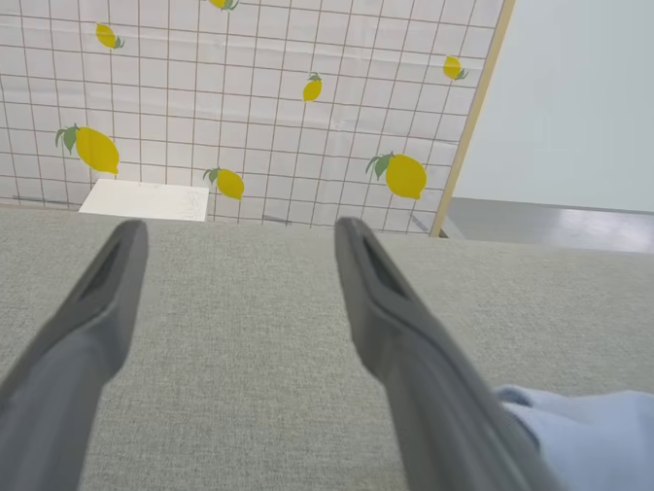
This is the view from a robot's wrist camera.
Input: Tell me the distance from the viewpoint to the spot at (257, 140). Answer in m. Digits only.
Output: 0.849
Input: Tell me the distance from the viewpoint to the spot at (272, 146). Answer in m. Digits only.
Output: 0.861
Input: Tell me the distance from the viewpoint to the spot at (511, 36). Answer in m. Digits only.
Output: 1.001
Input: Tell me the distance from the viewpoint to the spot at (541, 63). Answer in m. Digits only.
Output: 1.046
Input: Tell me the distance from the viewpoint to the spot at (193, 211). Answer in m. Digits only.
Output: 0.802
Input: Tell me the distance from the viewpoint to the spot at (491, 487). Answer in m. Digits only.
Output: 0.061
